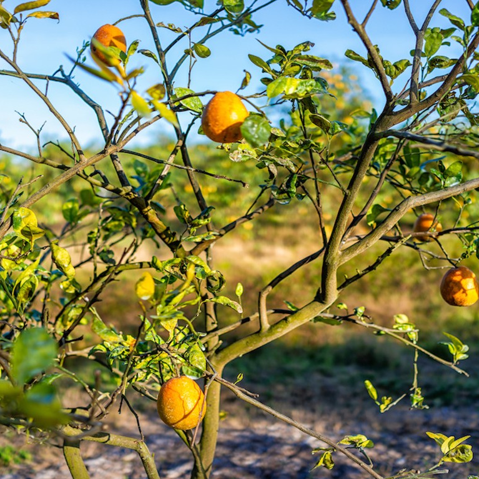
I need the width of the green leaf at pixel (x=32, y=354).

3.9 cm.

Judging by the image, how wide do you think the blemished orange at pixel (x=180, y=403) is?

7.4 cm.

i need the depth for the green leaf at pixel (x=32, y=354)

73.3 cm.

